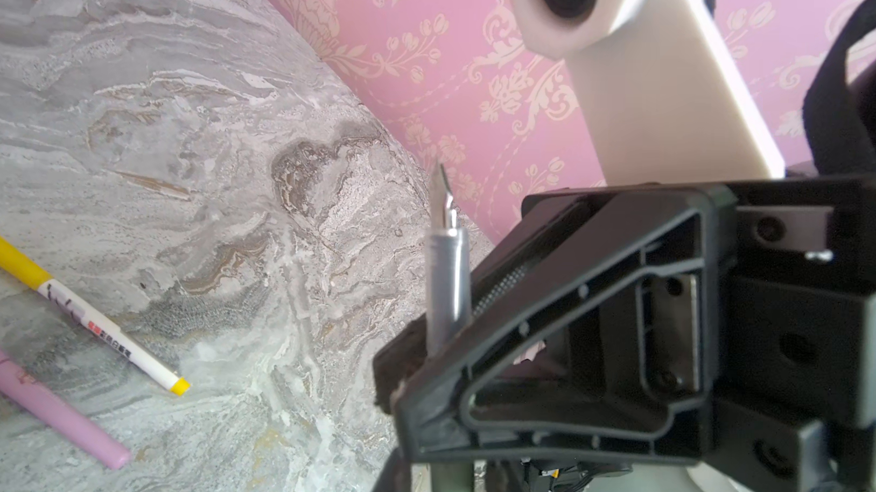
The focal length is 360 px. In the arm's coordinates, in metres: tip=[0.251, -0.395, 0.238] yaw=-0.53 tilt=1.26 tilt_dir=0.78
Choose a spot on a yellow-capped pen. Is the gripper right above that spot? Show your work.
Yellow-capped pen: pixel (170, 381)
Spot straight below the gripper: (446, 465)
Offset right in the image ≈ -0.057 m
Offset up in the image ≈ 0.076 m
Image right, in the arm's axes = (cos(yaw), sin(yaw)) = (cos(-0.53), sin(-0.53)) = (0.863, -0.506)
Image up, in the arm's axes = (-sin(yaw), cos(yaw)) = (0.506, 0.863)
Move = offset right × image right + offset up × image up = -0.057 × (0.863, -0.506) + 0.076 × (0.506, 0.863) = (-0.011, 0.094) m
Target = tip + move = (0.251, -0.395) + (-0.011, 0.094) = (0.240, -0.301) m
Length of the move = √((-0.011)² + 0.094²) = 0.095 m
Lined up (within 0.02 m)? 0.095 ≥ 0.02, so no
